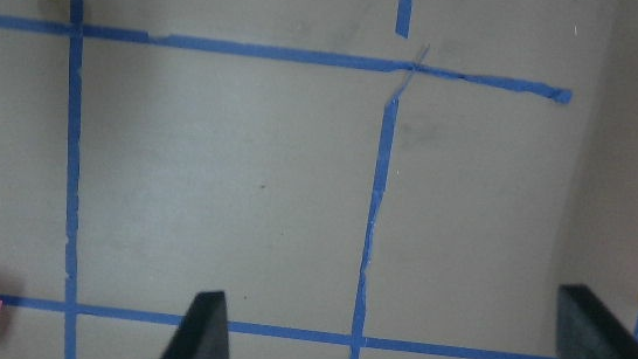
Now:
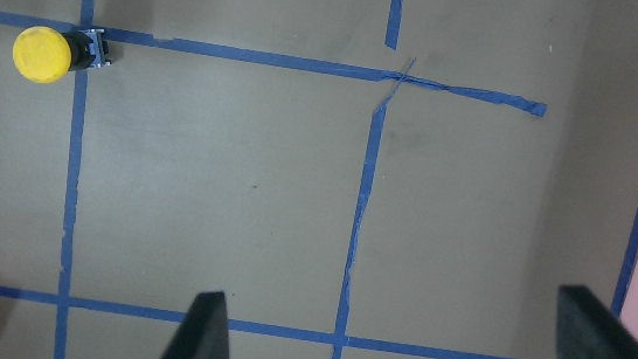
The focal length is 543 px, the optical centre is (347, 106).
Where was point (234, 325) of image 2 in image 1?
[248, 329]
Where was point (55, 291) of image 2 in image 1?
[62, 299]
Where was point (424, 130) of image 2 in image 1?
[440, 122]
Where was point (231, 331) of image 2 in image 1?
[245, 334]
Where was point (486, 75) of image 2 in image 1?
[506, 62]
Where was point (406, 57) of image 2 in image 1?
[418, 46]
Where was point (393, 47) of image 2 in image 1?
[404, 35]
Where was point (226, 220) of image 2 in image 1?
[234, 222]
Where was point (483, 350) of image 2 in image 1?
[507, 348]
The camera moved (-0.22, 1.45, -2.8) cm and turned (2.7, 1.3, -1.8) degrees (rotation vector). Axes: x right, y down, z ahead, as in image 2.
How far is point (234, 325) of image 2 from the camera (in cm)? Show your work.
In image 1: (248, 329)
Lens distortion: small
Without the rotation = (248, 329) rotated by (-2.7, -1.3, 1.8) degrees = (225, 357)
Disparity in y = 357 - 325 = 32 px
Pixels from centre = 357 - 106 = 251 px
Depth = (focal length * move down - pixels from centre * move ahead) / disparity = (543 * 1.45 - 251 * (-2.8)) / 32 = (787.35 - (-702.8)) / 32 = 1490.15 / 32 = 46.6 cm
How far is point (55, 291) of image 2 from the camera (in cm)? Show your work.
In image 1: (62, 299)
Lens distortion: small
Without the rotation = (62, 299) rotated by (-2.7, -1.3, 1.8) degrees = (34, 321)
Disparity in y = 321 - 291 = 30 px
Pixels from centre = 321 - 106 = 215 px
Depth = (focal length * move down - pixels from centre * move ahead) / disparity = (543 * 1.45 - 215 * (-2.8)) / 30 = (787.35 - (-602)) / 30 = 1389.35 / 30 = 46.3 cm
